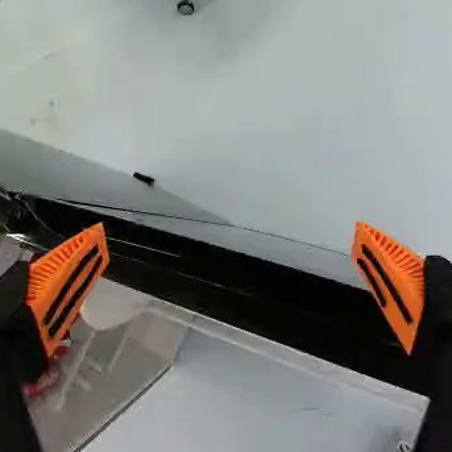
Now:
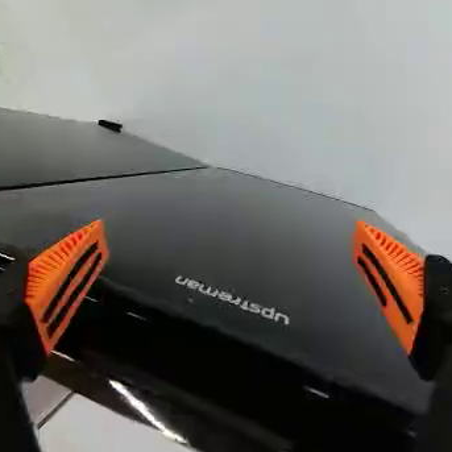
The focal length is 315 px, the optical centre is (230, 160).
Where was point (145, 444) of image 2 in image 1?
out of view
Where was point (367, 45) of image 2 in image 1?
[386, 129]
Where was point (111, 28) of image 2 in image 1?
[157, 94]
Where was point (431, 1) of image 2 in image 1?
[443, 98]
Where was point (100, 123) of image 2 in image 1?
[135, 175]
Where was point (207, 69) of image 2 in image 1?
[240, 136]
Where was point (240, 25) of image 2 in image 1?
[273, 103]
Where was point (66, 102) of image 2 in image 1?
[106, 153]
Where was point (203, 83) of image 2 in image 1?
[235, 149]
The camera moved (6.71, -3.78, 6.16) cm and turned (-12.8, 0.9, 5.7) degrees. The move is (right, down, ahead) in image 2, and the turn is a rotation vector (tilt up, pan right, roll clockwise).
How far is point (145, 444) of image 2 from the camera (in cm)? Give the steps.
In image 1: out of view, so can't triangulate
Depth ≈ 100.6 cm
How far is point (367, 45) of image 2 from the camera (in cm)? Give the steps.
In image 1: (386, 129)
Lens distortion: small
With the camera's turn undone = (386, 129) rotated by (12.8, -0.9, -5.7) degrees = (381, 39)
Shift in x = 381 - 367 = 14 px
Pixels from centre = 381 - 230 = 151 px
Depth = (focal length · move right - pixels from centre · move ahead) / shift = (315 · 6.71 - 151 · 6.16) / 14 = (2113.65 - 930.16) / 14 = 1183.49 / 14 = 84.5 cm
